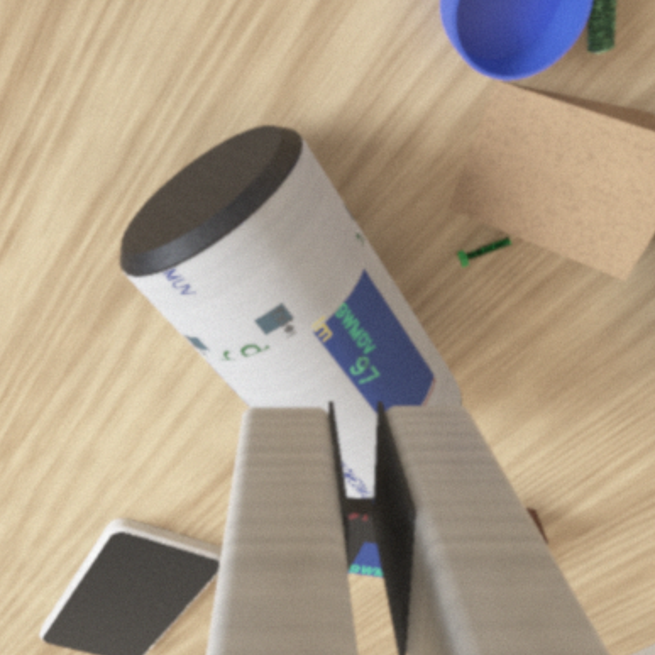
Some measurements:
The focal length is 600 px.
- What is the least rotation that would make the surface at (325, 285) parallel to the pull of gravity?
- 49 degrees
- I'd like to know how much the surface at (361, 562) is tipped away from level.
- 0 degrees
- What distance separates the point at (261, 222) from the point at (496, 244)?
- 4.3 in
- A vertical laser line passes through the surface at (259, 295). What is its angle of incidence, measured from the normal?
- 13 degrees
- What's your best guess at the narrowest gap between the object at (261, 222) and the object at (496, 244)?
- 1.1 in
